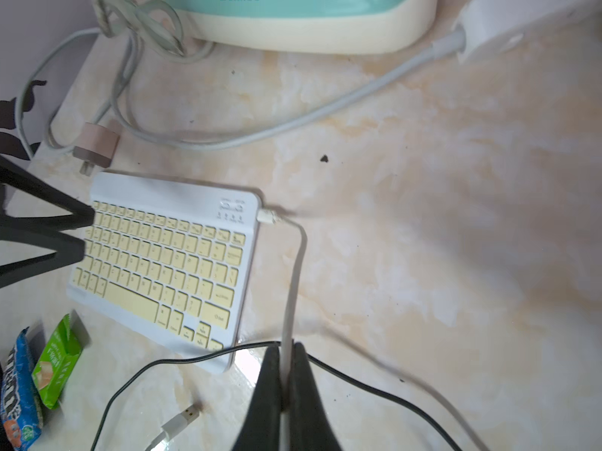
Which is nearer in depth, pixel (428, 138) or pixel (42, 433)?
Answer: That's pixel (428, 138).
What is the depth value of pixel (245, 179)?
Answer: About 9.3 inches.
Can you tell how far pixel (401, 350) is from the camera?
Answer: Approximately 7.1 inches.
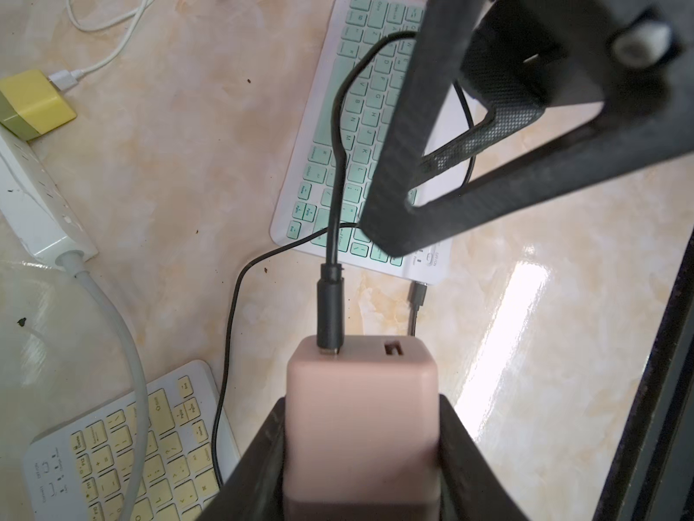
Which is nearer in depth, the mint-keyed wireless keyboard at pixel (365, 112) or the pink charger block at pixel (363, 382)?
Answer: That's the pink charger block.
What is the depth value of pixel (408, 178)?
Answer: About 2.9 inches.
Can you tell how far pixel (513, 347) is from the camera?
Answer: Approximately 8.9 inches.
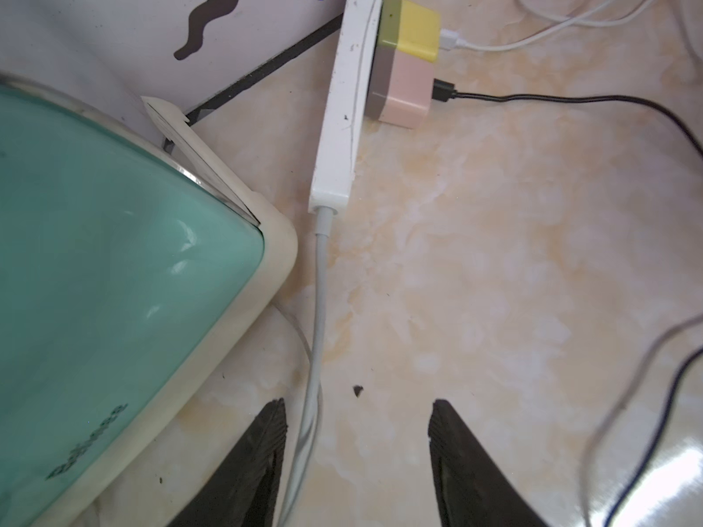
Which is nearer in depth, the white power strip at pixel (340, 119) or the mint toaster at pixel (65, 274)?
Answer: That's the mint toaster.
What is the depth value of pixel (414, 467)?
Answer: About 7.2 inches.
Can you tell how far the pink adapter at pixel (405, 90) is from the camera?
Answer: Approximately 7.9 inches.
